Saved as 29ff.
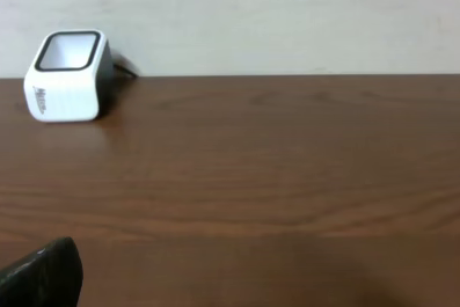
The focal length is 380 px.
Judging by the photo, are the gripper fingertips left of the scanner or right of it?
right
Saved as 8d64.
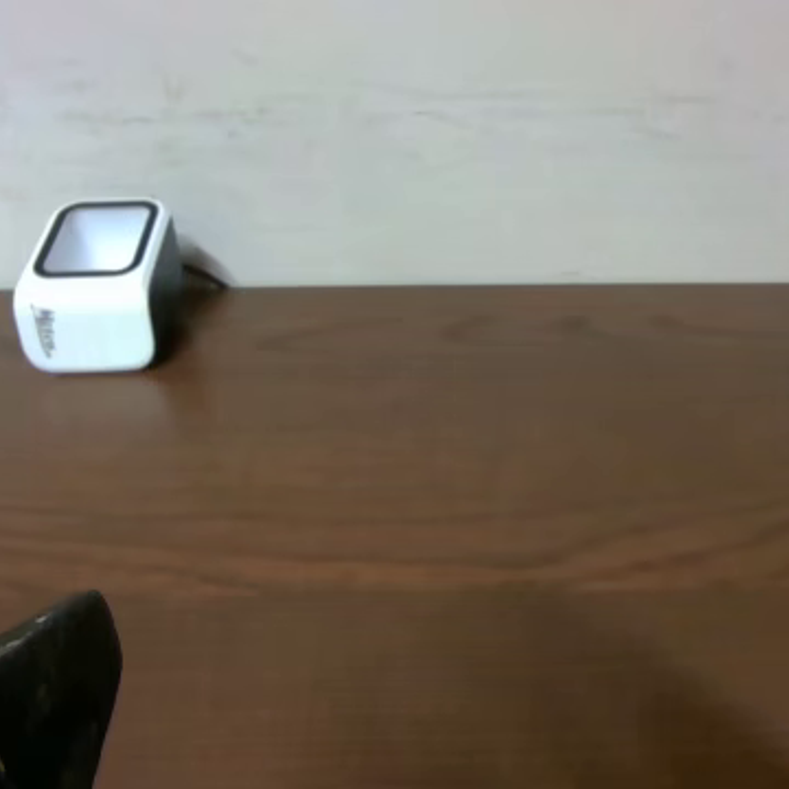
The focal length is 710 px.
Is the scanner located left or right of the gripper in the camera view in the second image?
left
